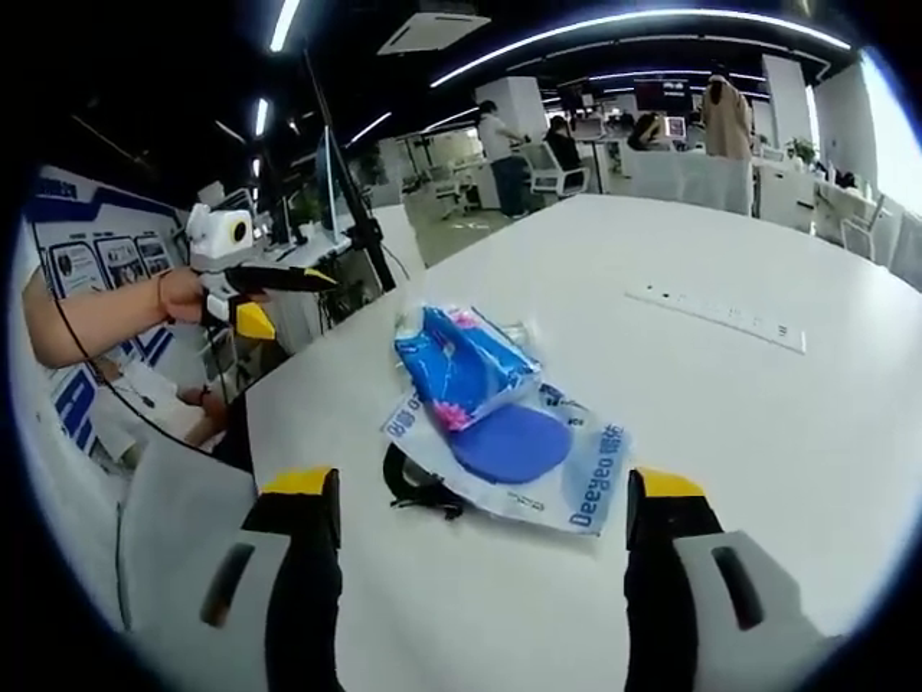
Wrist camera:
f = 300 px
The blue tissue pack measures 105 mm across.
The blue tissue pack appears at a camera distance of 283 mm.
